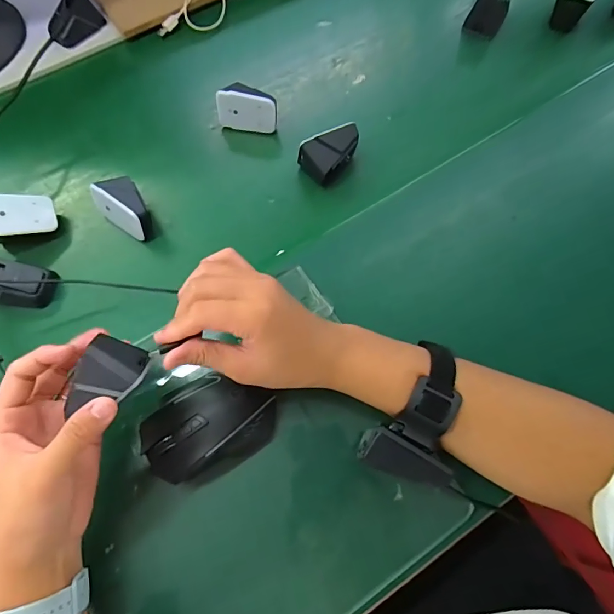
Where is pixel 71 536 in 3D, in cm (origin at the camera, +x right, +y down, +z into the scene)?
(-17.1, 16.6, 30.0)

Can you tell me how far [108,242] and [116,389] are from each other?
0.756 ft

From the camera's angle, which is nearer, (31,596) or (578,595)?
(31,596)

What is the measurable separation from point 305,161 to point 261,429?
284 mm

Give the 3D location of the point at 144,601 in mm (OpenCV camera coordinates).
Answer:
(-133, 241, 339)

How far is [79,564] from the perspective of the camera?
0.31m

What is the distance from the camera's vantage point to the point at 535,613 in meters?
0.34

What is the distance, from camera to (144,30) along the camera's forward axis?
552 mm

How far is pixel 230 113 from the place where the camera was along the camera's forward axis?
47.9cm

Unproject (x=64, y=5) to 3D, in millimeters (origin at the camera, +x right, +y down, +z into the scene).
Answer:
(-302, -376, 515)

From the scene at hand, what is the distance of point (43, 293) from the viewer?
1.333ft

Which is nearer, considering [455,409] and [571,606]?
[455,409]

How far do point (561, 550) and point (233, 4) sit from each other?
0.78 meters

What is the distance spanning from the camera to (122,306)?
0.43 metres

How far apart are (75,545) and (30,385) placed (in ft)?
0.40

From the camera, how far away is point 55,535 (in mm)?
276

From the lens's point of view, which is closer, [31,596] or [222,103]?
[31,596]

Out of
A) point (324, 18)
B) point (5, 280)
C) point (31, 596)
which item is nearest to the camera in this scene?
point (31, 596)

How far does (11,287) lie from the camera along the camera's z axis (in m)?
0.40

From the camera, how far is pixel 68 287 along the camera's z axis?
0.43 m

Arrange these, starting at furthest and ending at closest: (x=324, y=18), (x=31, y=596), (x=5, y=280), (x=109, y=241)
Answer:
(x=324, y=18)
(x=109, y=241)
(x=5, y=280)
(x=31, y=596)

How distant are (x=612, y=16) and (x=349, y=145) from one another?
447 mm

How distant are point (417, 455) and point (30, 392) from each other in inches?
11.40
